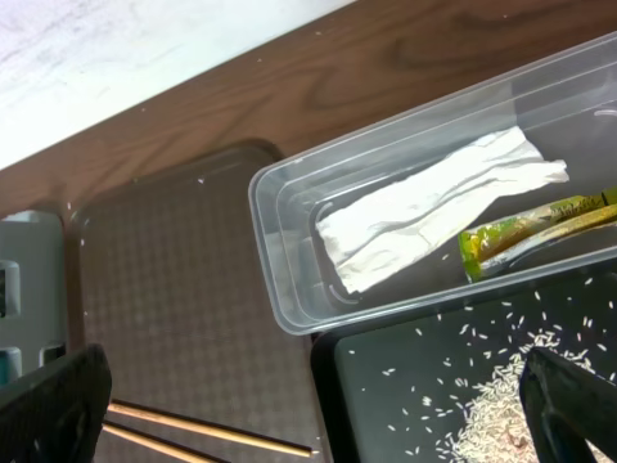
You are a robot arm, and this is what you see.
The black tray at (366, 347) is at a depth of 38cm.
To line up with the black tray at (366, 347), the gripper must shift right.
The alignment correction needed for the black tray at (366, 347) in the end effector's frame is 5cm to the right and 18cm down.
